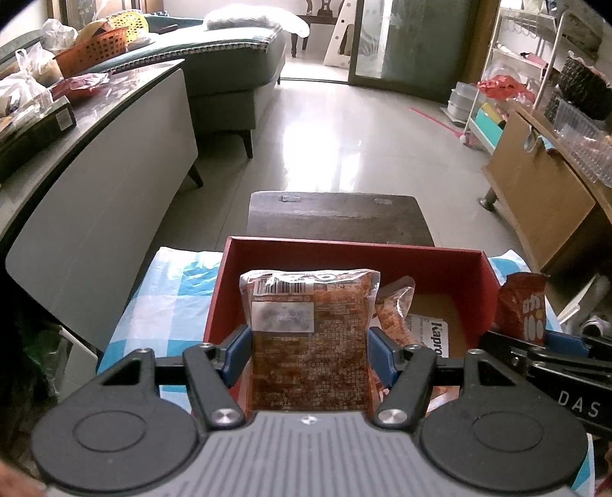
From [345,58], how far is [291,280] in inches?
82.53

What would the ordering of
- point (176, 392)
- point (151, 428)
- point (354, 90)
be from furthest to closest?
point (354, 90) → point (176, 392) → point (151, 428)

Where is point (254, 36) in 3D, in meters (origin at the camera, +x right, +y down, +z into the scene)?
(-0.147, -0.634, 0.588)

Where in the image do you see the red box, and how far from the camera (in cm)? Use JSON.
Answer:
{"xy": [352, 252], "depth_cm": 27.4}

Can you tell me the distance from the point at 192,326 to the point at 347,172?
0.73 metres

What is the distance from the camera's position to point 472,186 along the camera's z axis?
889 mm

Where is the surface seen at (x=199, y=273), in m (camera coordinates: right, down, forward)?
(-0.127, 0.009, 0.319)

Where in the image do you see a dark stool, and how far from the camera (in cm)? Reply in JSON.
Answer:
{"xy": [337, 218], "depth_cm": 40.4}

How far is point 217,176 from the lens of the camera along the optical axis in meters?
0.82

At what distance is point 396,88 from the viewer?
1434 mm

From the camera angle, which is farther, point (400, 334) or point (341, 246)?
point (341, 246)

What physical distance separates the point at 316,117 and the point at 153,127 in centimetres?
82.9

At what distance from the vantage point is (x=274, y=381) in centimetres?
14.0

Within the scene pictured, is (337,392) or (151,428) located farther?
(337,392)

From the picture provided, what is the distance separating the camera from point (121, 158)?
37.9cm

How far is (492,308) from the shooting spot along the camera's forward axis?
25.1 centimetres

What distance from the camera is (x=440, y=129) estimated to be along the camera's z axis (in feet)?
3.82

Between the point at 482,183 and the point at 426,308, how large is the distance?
0.89 m

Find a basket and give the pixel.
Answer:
(92,50)

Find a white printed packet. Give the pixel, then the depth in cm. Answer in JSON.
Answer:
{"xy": [430, 333], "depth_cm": 26.4}

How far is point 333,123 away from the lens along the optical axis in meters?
1.09
